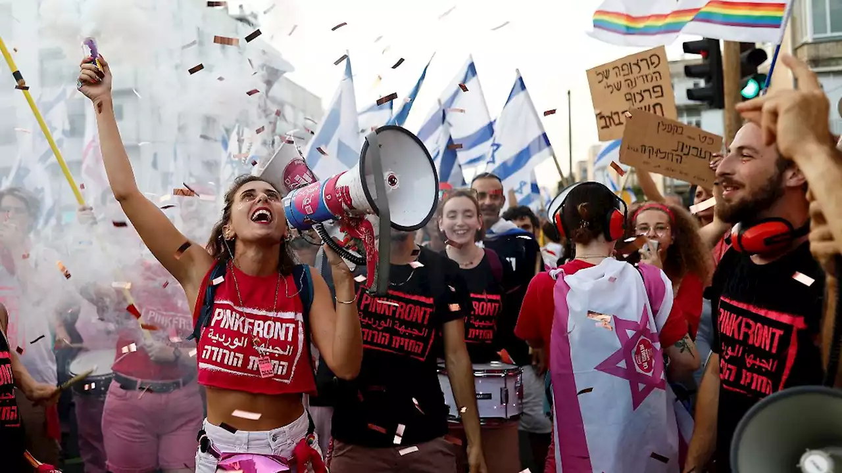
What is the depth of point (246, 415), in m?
3.012
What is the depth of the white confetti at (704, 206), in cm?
584.0
